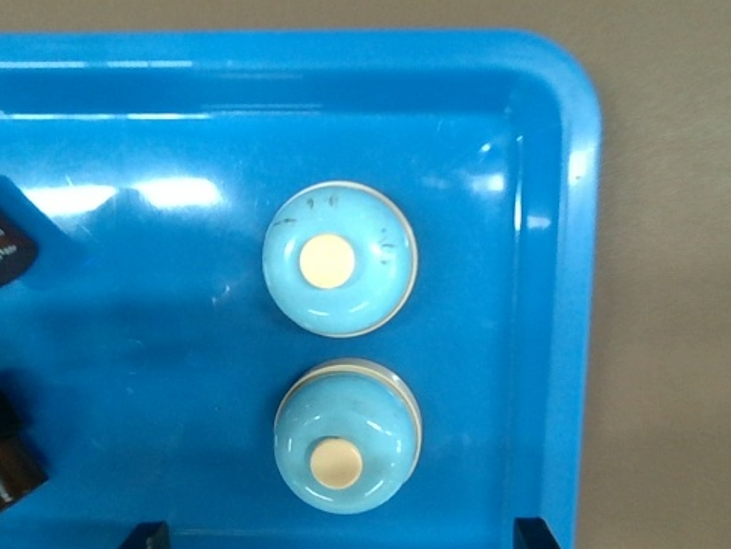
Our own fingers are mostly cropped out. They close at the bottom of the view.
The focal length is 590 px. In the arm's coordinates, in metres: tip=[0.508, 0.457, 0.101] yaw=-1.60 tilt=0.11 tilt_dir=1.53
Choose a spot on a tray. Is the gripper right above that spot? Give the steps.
Tray: pixel (143, 352)
Spot straight below the gripper: (367, 457)
Offset right in the image ≈ -0.107 m
Offset up in the image ≈ 0.033 m
Image right, in the arm's axes = (cos(yaw), sin(yaw)) = (cos(-1.60), sin(-1.60)) = (-0.029, -1.000)
Image up, in the arm's axes = (-sin(yaw), cos(yaw)) = (1.000, -0.029)
Move = offset right * image right + offset up * image up = -0.107 * (-0.029, -1.000) + 0.033 * (1.000, -0.029) = (0.036, 0.106) m
Target = tip + move = (0.508, 0.457) + (0.036, 0.106) = (0.544, 0.563) m
Distance to move = sqrt(0.036^2 + 0.106^2) = 0.112 m
Lined up (within 0.02 m)? 0.112 >= 0.02, so no
